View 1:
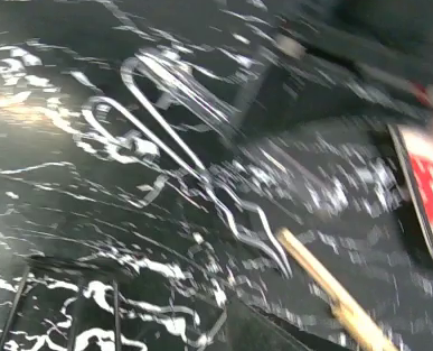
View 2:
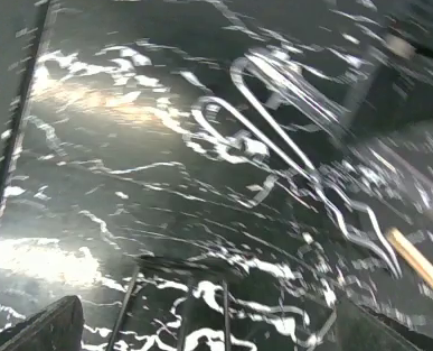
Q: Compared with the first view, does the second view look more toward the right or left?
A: left
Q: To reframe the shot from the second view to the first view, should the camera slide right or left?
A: right
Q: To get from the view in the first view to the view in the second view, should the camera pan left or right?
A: left
